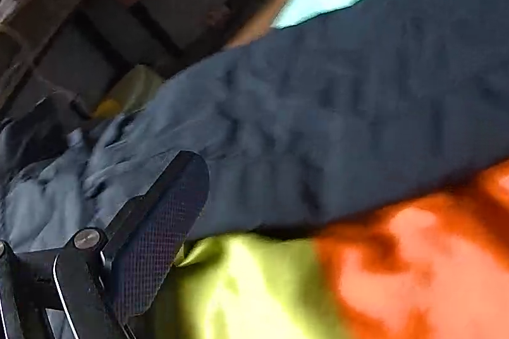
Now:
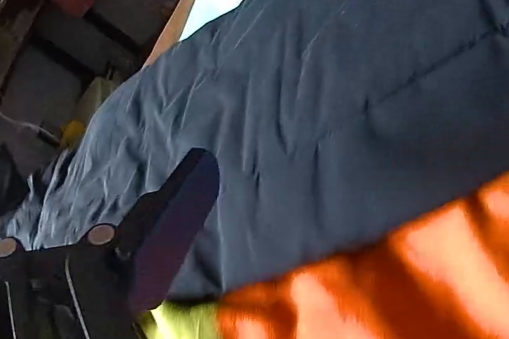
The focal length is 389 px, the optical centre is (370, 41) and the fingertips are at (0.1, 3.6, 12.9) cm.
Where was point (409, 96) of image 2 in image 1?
out of view
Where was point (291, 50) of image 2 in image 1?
[412, 35]
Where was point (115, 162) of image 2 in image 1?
[201, 119]
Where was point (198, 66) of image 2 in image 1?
[304, 46]
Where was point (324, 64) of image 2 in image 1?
[446, 43]
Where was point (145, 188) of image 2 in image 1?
[240, 139]
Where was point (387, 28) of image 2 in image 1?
[498, 23]
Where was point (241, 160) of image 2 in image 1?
[363, 112]
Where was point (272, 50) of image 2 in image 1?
[392, 34]
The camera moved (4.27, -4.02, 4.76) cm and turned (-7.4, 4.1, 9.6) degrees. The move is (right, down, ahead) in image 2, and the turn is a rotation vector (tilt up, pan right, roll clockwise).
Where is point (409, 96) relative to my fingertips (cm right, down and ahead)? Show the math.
Same point in image 1: out of view, so can't triangulate
Depth: about 13.2 cm
Right of the camera = (x - centre x) * depth / focal length = (409 - 370) * 13.2 / 389 = 1.3 cm
Down from the camera = (y - centre y) * depth / focal length = (96 - 41) * 13.2 / 389 = 1.9 cm
From the fingertips = (right, down, depth) - fingertips = (1.3, 1.9, 13.2) - (0.1, 3.6, 12.9) = (1.2, -1.7, 0.3) cm
Between the fingers? maybe
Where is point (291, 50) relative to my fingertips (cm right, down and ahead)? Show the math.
Same point in image 1: (412, 35)
Lens distortion: small
With the camera's turn undone = (412, 35) rotated by (7.4, -4.1, -9.6) degrees = (379, -20)
Parallax in x = 379 - 291 = 88 px
Pixels from centre = 379 - 370 = 9 px
Depth = (focal length * move right - pixels from centre * move ahead) / parallax = (389 * 4.27 - 9 * 4.76) / 88 = (1661.03 - 42.84) / 88 = 1618.19 / 88 = 18.4 cm
Right of the camera = (x - centre x) * depth / focal length = (291 - 370) * 18.4 / 389 = -3.7 cm
Down from the camera = (y - centre y) * depth / focal length = (50 - 41) * 18.4 / 389 = 0.4 cm
From the fingertips = (right, down, depth) - fingertips = (-3.7, 0.4, 18.4) - (0.1, 3.6, 12.9) = (-3.8, -3.2, 5.5) cm
Between the fingers? no
